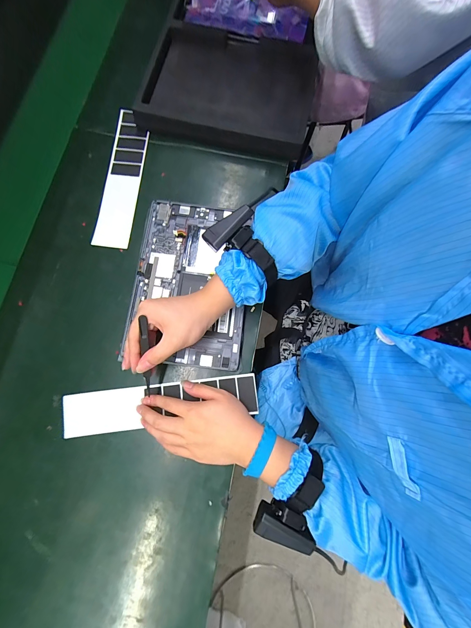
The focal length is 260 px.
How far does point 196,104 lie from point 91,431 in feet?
1.830

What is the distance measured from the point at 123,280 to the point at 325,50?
16.17 inches

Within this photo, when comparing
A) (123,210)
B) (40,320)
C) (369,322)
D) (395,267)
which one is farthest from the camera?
(123,210)

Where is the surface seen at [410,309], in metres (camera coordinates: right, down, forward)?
(0.142, -0.003, 0.210)

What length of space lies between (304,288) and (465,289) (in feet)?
1.291

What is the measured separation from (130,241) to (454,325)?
0.423 m

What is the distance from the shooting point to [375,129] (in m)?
0.252

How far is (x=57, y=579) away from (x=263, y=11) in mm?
967

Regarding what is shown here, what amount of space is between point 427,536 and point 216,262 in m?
0.366

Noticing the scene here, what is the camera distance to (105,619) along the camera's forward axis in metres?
0.315

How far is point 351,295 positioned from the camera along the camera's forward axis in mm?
297

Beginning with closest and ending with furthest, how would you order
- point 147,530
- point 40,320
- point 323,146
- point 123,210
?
point 147,530 → point 40,320 → point 123,210 → point 323,146

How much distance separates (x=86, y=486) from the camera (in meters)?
0.346

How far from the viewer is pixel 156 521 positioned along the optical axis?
33.9 cm

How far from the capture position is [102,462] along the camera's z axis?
351 mm

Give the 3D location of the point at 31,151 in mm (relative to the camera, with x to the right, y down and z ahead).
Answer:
(-363, -289, 461)

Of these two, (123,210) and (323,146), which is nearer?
(123,210)

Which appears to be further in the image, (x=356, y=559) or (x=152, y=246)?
(x=152, y=246)

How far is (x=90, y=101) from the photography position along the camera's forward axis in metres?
0.465

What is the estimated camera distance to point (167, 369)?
384 mm

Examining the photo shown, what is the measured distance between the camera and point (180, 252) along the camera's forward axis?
0.404 metres

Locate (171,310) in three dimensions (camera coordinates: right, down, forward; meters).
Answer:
(-0.076, -0.004, 0.306)

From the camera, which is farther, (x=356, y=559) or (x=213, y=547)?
(x=213, y=547)
